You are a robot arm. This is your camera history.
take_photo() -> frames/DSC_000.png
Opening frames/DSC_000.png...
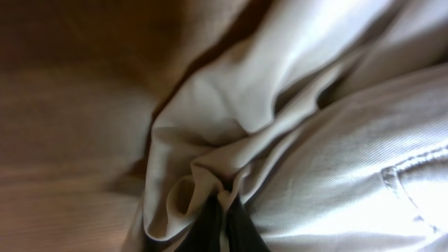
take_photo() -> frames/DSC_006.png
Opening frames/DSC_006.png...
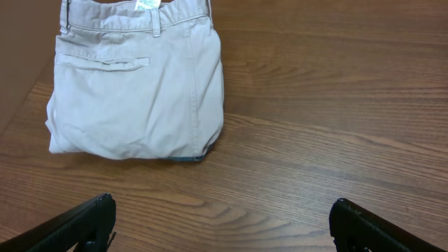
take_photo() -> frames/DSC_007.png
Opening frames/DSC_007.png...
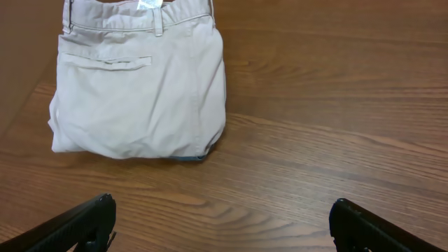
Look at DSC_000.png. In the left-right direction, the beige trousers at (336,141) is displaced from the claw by 5.0 cm right.
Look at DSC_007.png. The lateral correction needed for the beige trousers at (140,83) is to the left.
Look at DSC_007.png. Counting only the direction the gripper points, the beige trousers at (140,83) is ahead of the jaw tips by 25.1 cm.
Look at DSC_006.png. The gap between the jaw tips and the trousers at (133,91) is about 27.7 cm.
